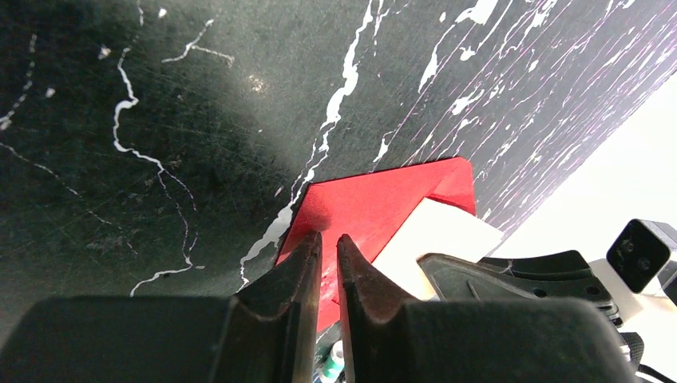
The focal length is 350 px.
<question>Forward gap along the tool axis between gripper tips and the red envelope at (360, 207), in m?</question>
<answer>0.014 meters.</answer>
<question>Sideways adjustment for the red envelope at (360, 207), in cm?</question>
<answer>1.5 centimeters to the right.</answer>
